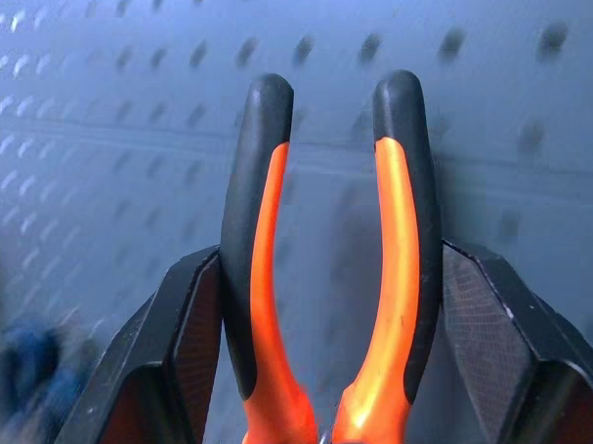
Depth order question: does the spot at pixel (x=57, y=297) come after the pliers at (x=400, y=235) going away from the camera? Yes.
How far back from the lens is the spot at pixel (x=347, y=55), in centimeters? Around 12.9 centimeters.
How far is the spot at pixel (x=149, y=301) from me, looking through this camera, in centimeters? Around 7.0 centimeters.
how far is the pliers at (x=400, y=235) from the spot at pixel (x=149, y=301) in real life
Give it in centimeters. Around 5.3 centimeters.
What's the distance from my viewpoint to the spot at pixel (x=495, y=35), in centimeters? Around 11.2 centimeters.
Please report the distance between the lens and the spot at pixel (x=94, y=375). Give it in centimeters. Around 6.0 centimeters.
